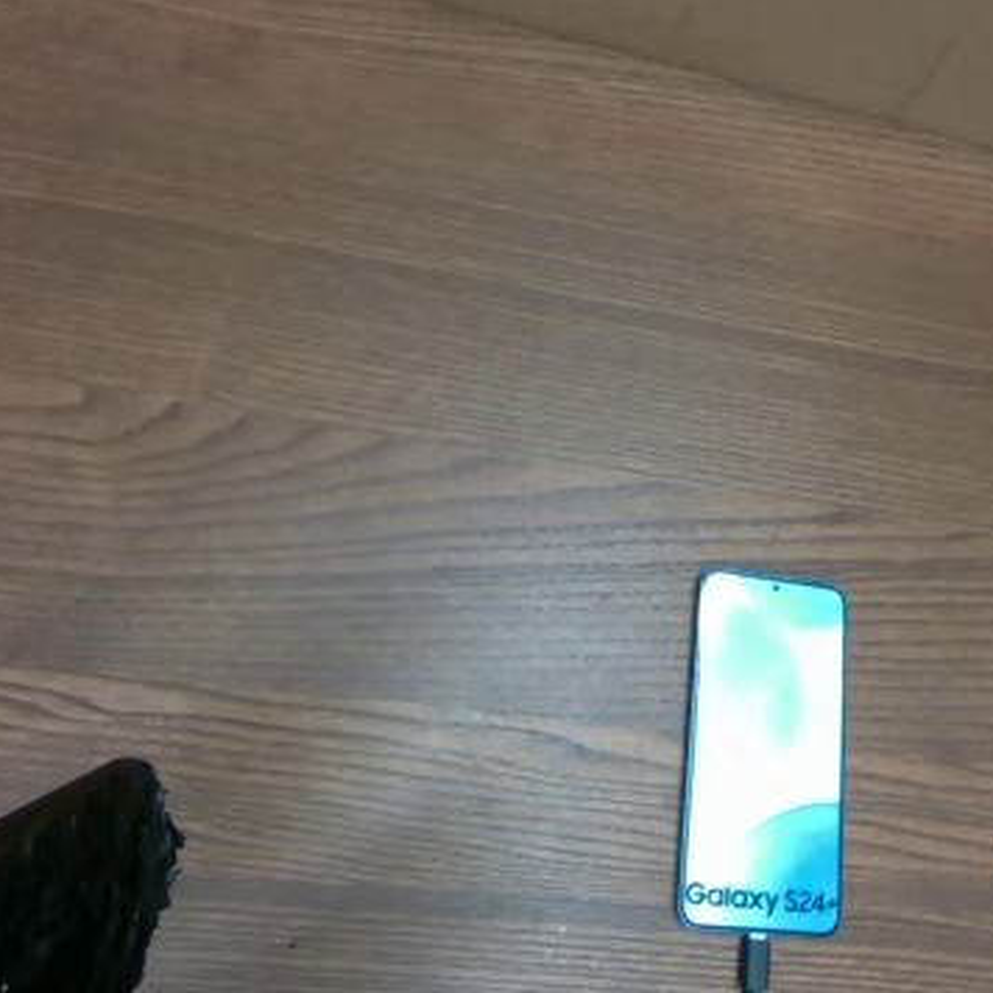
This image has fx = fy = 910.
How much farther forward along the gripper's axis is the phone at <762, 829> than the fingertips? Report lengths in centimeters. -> 22.8 cm
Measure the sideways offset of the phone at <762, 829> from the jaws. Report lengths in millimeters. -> 68 mm to the right
